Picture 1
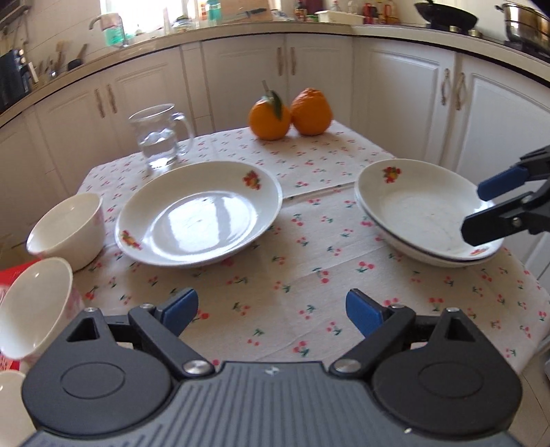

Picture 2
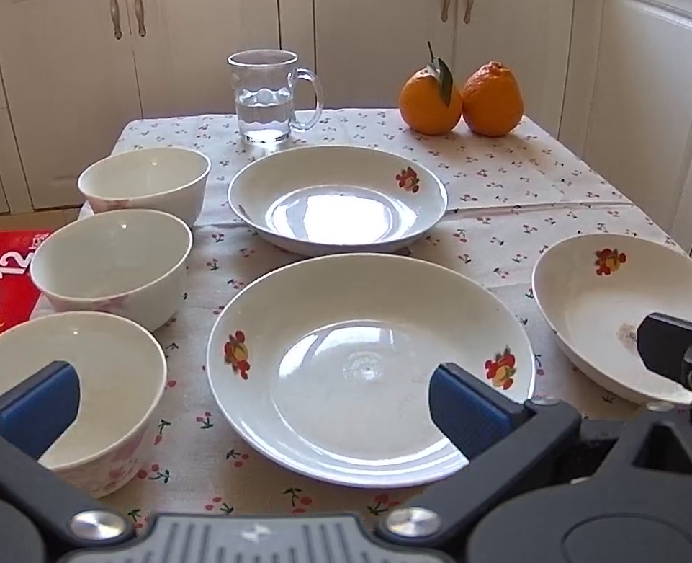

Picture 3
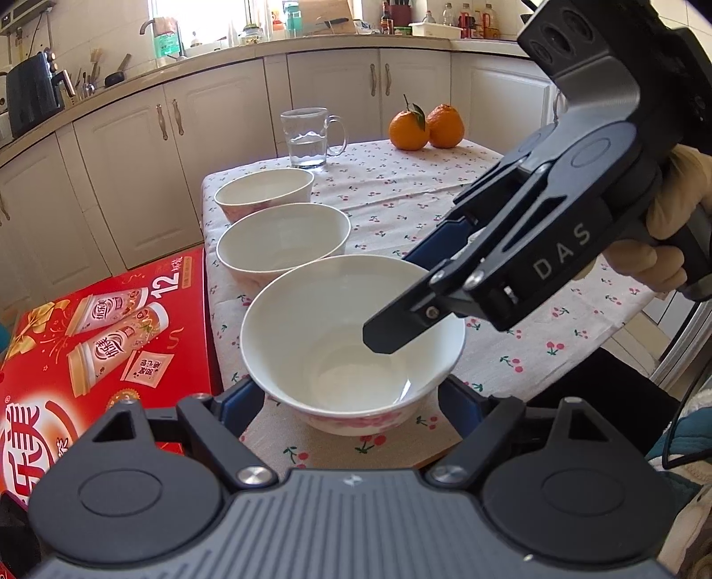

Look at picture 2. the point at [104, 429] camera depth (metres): 0.264
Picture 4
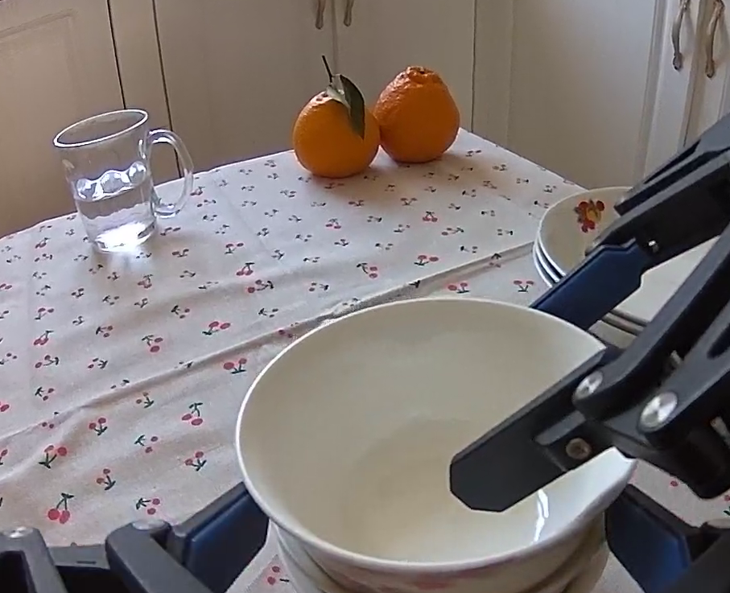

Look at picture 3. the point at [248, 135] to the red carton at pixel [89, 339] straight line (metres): 1.045
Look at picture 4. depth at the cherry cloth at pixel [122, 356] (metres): 0.346
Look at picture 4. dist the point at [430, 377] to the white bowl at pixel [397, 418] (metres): 0.018
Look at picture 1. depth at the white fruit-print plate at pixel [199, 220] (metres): 0.281
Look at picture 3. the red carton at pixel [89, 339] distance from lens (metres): 0.282
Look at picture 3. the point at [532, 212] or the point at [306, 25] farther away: point at [306, 25]
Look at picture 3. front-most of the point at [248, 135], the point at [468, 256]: point at [468, 256]
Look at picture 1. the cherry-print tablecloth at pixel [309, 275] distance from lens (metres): 0.218
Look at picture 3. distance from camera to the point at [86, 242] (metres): 1.002
